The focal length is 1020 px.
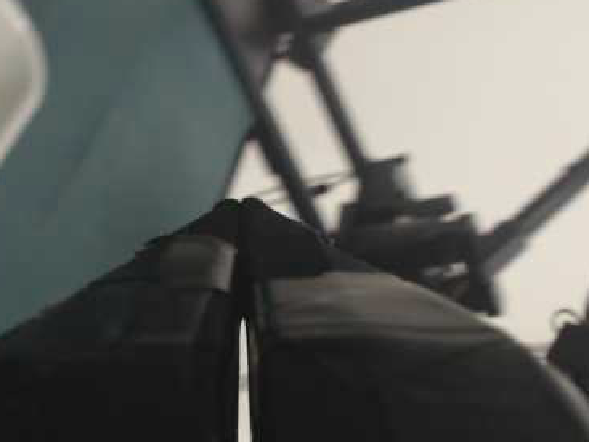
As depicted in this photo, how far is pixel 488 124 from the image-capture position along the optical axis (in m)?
1.424

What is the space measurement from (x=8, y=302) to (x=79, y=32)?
179mm

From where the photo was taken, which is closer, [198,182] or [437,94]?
[198,182]

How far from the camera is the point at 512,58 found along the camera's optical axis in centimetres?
135.7

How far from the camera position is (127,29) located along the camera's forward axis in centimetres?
63.5

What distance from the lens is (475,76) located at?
1.380 meters

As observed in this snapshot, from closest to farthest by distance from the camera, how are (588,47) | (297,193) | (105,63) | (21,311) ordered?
(21,311) → (105,63) → (297,193) → (588,47)

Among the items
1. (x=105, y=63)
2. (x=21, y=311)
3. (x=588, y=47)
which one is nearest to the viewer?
(x=21, y=311)

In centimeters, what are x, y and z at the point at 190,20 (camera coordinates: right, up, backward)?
(-7.5, 14.4, -72.5)

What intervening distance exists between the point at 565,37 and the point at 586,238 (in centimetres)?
36.2

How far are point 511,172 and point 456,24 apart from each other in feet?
0.819

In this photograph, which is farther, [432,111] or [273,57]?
[432,111]

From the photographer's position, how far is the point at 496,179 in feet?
4.853

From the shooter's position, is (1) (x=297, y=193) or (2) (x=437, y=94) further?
(2) (x=437, y=94)

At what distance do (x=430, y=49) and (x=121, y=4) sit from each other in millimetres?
792

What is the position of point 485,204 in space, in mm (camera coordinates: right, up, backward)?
(278, 24, -1502)

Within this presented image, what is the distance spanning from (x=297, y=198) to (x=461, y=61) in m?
0.599

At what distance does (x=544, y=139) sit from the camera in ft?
4.679

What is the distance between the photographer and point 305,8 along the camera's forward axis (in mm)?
914

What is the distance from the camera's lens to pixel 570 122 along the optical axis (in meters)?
1.402

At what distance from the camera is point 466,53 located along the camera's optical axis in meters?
1.361

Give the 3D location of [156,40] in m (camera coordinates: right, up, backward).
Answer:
(-0.091, 0.119, -0.670)

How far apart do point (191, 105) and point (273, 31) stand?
21.4cm
